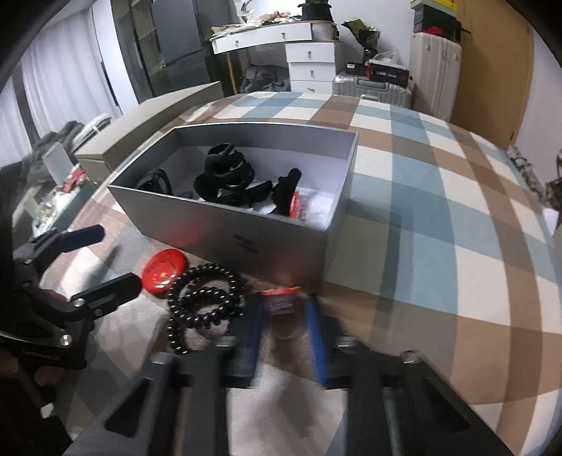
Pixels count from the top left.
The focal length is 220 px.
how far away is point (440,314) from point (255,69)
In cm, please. roughly 204.9 centimetres
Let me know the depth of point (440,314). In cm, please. roughly 11.4 centimetres
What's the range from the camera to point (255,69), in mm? roughly 1403 millimetres
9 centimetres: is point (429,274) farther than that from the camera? yes
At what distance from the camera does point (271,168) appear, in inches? roughly 7.4 inches
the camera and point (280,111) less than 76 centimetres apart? yes
